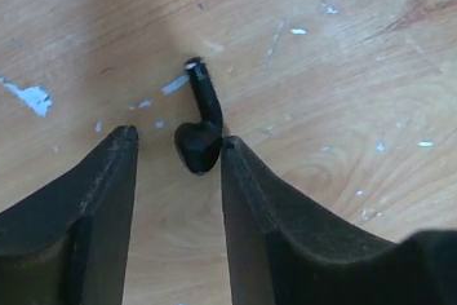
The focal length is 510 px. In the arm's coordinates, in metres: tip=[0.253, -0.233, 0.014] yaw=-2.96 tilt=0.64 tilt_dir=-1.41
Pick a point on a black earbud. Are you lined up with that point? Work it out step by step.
Black earbud: at (204, 118)
Spot straight below the gripper: (174, 142)
Gap right in the image ≈ 0.009 m
Gap up in the image ≈ 0.008 m
Image right, in the arm's axes = (cos(yaw), sin(yaw)) = (cos(-2.96), sin(-2.96)) = (-0.984, -0.181)
Image up, in the arm's axes = (-sin(yaw), cos(yaw)) = (0.181, -0.984)
Move = gap right × image right + gap up × image up = 0.009 × (-0.984, -0.181) + 0.008 × (0.181, -0.984) = (-0.007, -0.010) m
Goal = tip + move = (0.253, -0.233) + (-0.007, -0.010) = (0.246, -0.243) m
Distance to move = √((-0.007)² + (-0.010)²) = 0.012 m
Lined up (within 0.02 m)? 0.012 < 0.02, so yes
